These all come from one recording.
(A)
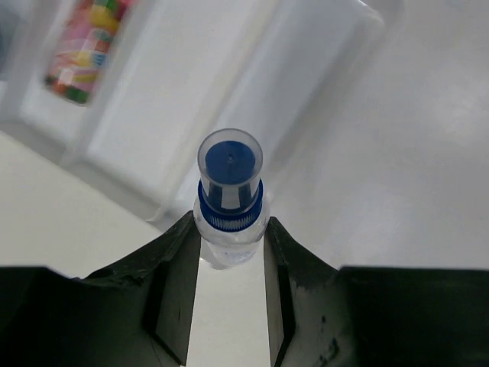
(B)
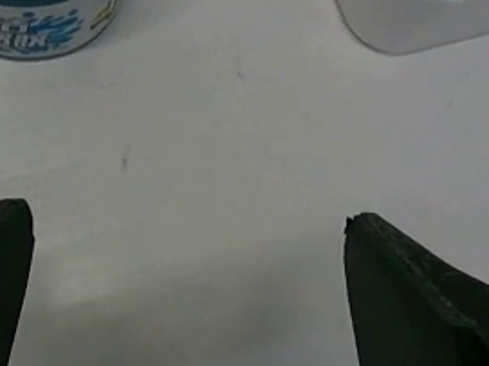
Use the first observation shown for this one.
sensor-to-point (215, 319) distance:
34.3 cm
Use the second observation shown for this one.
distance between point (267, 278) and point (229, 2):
9.7 cm
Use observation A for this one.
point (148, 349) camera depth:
7.2 cm
